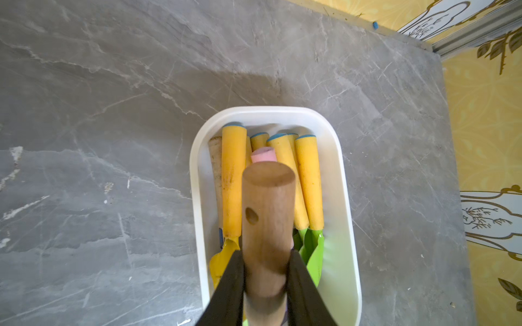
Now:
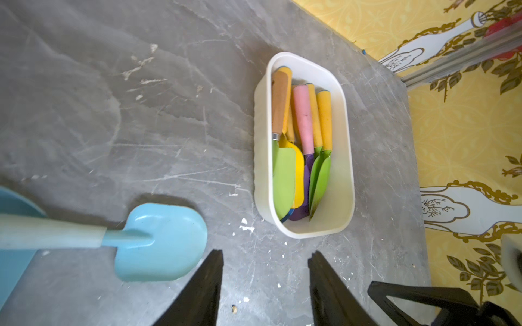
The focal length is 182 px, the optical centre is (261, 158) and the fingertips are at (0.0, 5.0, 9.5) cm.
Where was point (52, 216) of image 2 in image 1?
out of view
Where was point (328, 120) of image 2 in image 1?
[314, 184]
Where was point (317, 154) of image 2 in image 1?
[301, 243]
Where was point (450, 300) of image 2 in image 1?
out of view
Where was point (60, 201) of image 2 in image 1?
out of view
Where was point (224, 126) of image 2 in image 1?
[158, 229]
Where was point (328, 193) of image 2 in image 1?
[324, 282]
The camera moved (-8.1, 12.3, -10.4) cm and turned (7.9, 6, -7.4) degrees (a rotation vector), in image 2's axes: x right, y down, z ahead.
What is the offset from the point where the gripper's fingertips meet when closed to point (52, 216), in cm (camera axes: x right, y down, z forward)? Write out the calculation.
Same point in image 1: out of view, so can't triangulate
Depth by eye ≈ 16.9 cm
Right of the camera ≈ -19.5 cm
Down from the camera ≈ 5.1 cm
From the fingertips = (right, down, depth) − fingertips = (-19.5, 5.1, 16.9) − (0.0, 5.0, 9.5) = (-19.5, 0.1, 7.4) cm
Is that point where the fingertips would close? no
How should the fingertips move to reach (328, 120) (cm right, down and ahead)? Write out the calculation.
Same point in image 1: (314, 184)
Lens distortion: small
With the camera's turn undone = (314, 184) rotated by (-7.9, -6, 7.4) degrees = (290, 215)
Shift in y = 215 − 120 = 95 px
Pixels from centre = 215 − 158 = 57 px
Depth = (focal length × move down − pixels from centre × move ahead) / shift = (182 × 12.3 − 57 × (-10.4)) / 95 = (2238.6 − (-592.8)) / 95 = 2831.4 / 95 = 29.8 cm
Right of the camera ≈ 10.9 cm
Down from the camera ≈ -5.8 cm
From the fingertips = (right, down, depth) − fingertips = (10.9, -5.8, 29.8) − (0.0, 5.0, 9.5) = (10.9, -10.8, 20.3) cm
Is that point where the fingertips would close? no
